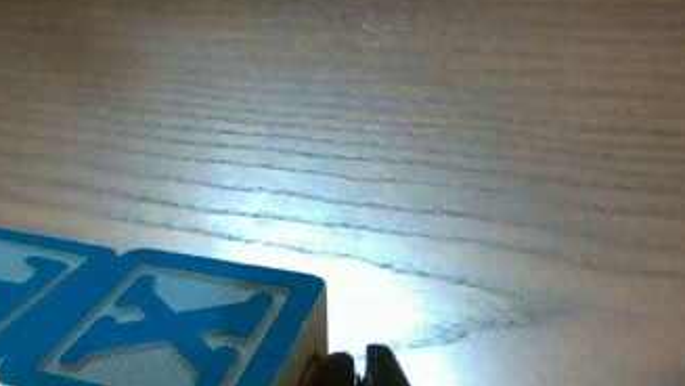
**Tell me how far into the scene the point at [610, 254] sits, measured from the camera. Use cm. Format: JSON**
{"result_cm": 22.2}

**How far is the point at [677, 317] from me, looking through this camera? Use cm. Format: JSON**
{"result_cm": 22.5}

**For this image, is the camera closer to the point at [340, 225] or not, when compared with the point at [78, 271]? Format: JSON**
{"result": false}

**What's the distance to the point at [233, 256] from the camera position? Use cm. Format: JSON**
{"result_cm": 24.2}

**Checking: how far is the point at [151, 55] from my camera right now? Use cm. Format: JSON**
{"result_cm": 22.5}

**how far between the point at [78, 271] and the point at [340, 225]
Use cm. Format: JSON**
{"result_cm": 13.5}

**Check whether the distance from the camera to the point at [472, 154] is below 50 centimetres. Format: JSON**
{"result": true}

